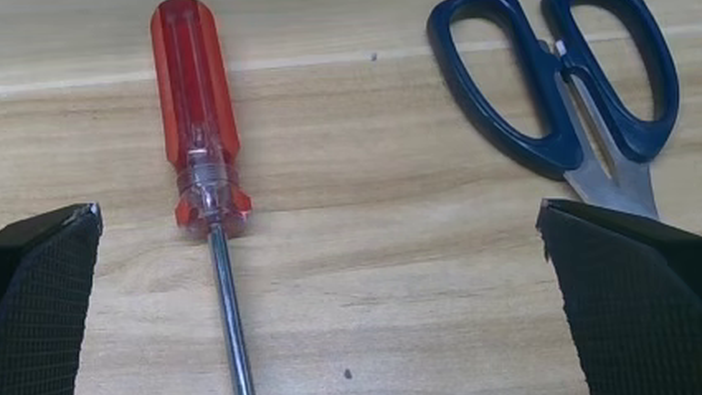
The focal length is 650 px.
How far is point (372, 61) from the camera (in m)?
0.246
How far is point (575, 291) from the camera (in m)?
0.092
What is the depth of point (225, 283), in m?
0.190
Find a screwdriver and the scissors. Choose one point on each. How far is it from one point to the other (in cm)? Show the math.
Screwdriver: at (202, 144), depth ~ 20.8 cm
Scissors: at (565, 70), depth ~ 24.0 cm
Gap across the image ~ 13.5 cm
Depth gap = 24.0 - 20.8 = 3.2 cm
Straight-line distance = sqrt(gap across the image**2 + depth gap**2) = sqrt(13.5**2 + 3.2**2) = 13.9 cm
